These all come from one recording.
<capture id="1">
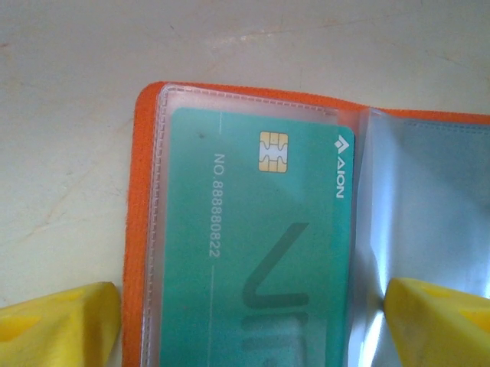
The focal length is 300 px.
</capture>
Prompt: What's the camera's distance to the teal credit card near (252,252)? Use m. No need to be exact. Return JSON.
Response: {"estimate_m": 0.08}

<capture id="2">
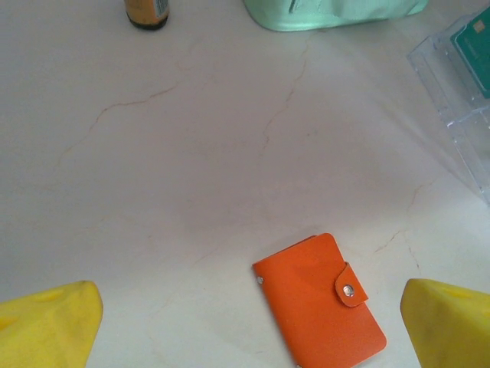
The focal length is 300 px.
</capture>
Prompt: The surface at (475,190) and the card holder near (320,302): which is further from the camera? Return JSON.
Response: {"estimate": "surface at (475,190)"}

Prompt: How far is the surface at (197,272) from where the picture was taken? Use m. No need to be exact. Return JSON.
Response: {"estimate_m": 0.25}

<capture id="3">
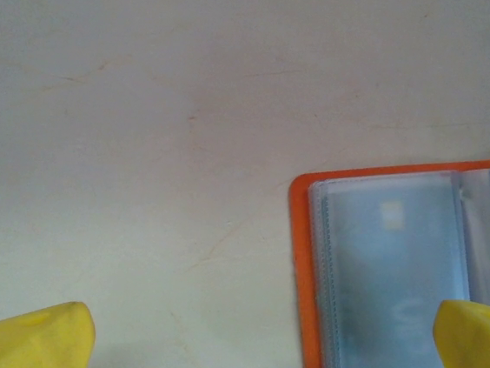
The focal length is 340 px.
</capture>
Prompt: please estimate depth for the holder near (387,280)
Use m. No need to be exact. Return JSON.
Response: {"estimate_m": 0.14}

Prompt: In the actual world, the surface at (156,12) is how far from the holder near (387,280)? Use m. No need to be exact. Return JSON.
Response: {"estimate_m": 0.15}

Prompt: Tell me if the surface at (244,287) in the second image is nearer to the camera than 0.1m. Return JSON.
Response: {"estimate": false}

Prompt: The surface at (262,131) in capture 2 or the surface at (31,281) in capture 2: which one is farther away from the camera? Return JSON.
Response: {"estimate": "surface at (262,131) in capture 2"}

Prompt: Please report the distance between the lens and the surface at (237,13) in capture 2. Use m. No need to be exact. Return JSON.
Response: {"estimate_m": 0.34}

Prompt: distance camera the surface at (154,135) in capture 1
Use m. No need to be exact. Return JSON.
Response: {"estimate_m": 0.08}

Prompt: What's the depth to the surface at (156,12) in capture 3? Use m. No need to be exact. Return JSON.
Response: {"estimate_m": 0.15}

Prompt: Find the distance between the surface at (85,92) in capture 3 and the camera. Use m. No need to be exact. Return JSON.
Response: {"estimate_m": 0.14}

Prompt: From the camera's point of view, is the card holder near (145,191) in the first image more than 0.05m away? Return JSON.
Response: {"estimate": true}

